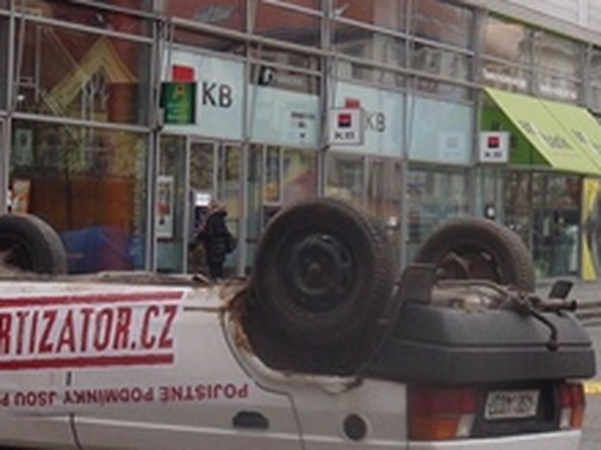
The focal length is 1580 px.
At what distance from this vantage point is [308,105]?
96.9ft

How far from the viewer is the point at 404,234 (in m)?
32.8

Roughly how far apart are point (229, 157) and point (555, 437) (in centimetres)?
2119

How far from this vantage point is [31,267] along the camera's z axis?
327 inches

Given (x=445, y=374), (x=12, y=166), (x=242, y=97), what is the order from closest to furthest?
1. (x=445, y=374)
2. (x=12, y=166)
3. (x=242, y=97)

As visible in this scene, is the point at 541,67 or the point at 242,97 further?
the point at 541,67

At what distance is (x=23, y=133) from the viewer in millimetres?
23167

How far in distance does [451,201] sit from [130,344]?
28.6 metres

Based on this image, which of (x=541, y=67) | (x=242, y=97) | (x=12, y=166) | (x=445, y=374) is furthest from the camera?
(x=541, y=67)

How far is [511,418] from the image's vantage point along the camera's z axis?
640 centimetres

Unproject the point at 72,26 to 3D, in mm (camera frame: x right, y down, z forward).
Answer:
(-3433, -3002, 23996)

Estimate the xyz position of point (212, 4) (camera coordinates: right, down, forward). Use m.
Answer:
(-1.48, -3.74, 26.86)

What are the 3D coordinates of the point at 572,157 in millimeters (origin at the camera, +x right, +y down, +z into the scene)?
(6366, -1575, 36889)

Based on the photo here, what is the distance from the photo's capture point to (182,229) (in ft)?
86.6

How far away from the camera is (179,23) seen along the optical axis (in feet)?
85.4

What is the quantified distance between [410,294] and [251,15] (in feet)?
72.0

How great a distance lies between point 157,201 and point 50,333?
19069mm

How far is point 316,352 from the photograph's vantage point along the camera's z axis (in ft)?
20.4

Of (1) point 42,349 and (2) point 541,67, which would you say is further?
(2) point 541,67

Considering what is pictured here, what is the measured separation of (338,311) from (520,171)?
31685 mm

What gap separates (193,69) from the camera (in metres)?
26.4

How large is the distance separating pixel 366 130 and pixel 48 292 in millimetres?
24601

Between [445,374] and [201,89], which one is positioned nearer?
[445,374]
